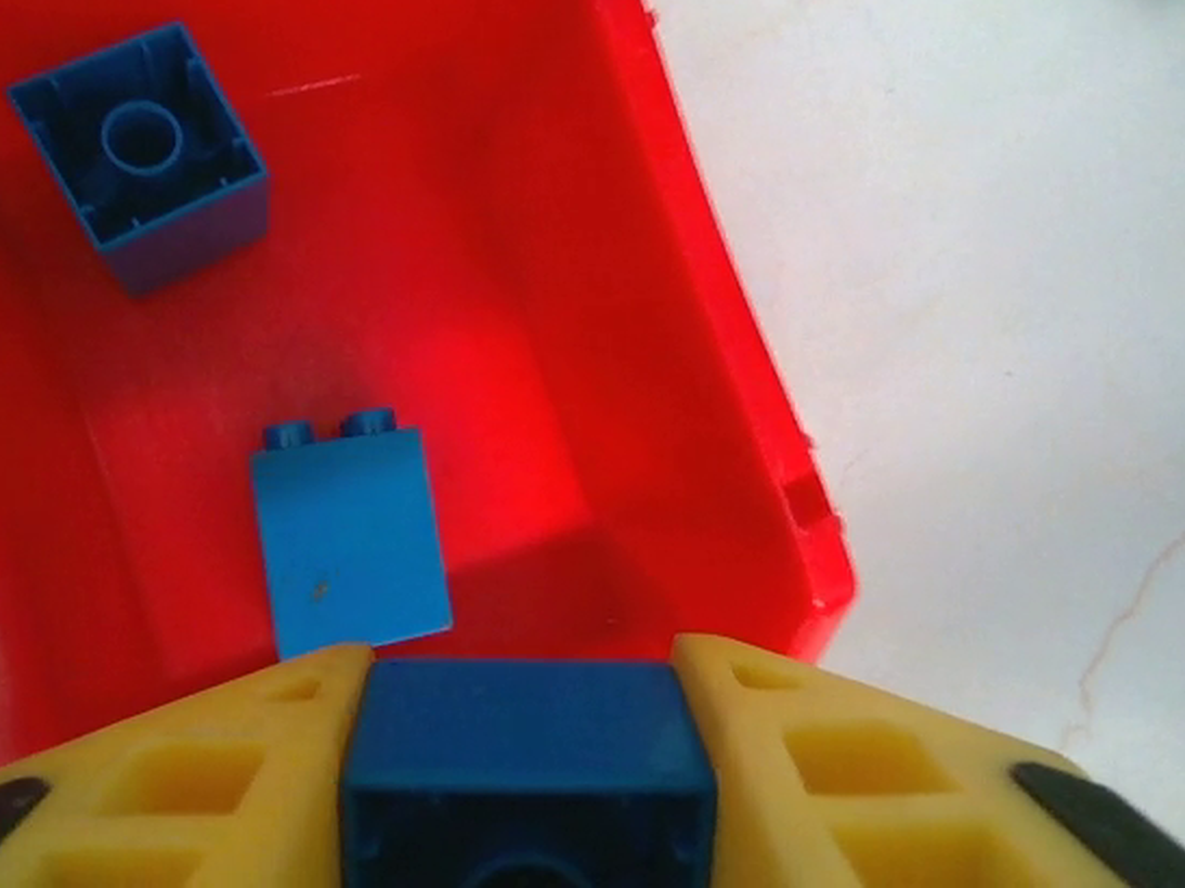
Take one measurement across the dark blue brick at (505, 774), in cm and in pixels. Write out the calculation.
True size ~ 3.0 cm
Opposite edges: (345, 774), (713, 774)
Size in pixels = 713 - 345 = 368 px
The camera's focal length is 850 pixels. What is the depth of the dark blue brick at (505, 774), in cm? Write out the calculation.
Distance = focal length * true size / size in pixels = 850 * 3.0 / 368 = 6.9 cm
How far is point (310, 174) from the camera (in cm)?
19.2
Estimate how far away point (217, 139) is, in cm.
15.4
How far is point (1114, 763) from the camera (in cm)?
24.0
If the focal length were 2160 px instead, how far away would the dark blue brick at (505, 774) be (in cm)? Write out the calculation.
Distance = focal length * true size / size in pixels = 2160 * 3.0 / 368 = 17.6 cm
